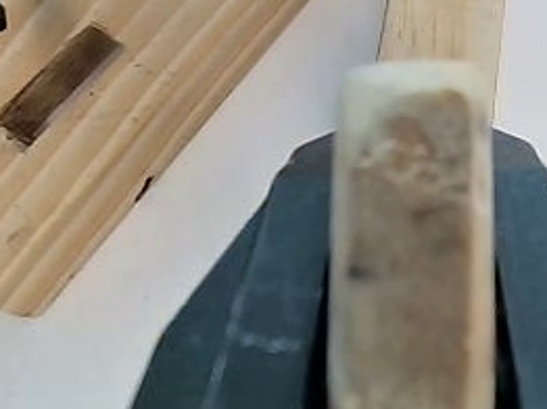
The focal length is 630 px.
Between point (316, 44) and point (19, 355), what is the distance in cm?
11.5

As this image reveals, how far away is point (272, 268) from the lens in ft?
0.228

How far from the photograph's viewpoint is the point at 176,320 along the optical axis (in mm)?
68

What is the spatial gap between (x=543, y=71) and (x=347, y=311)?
152 millimetres

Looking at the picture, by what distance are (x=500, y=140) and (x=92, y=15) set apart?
0.438 ft

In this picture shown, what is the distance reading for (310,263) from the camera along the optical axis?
69 millimetres

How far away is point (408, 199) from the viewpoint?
61 millimetres

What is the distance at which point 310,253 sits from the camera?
7.0 cm

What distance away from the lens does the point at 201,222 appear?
18.7 cm

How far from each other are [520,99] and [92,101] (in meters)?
0.121

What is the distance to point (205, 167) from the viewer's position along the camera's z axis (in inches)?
7.49

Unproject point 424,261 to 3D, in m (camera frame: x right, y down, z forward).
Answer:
(0.014, 0.006, 0.060)

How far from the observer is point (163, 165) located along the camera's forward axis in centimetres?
19.0

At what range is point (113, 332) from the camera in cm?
18.2

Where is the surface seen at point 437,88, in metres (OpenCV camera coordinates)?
(0.016, -0.012, 0.062)

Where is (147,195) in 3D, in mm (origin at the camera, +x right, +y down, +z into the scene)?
(-35, -3, 190)

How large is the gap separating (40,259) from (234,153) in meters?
0.055
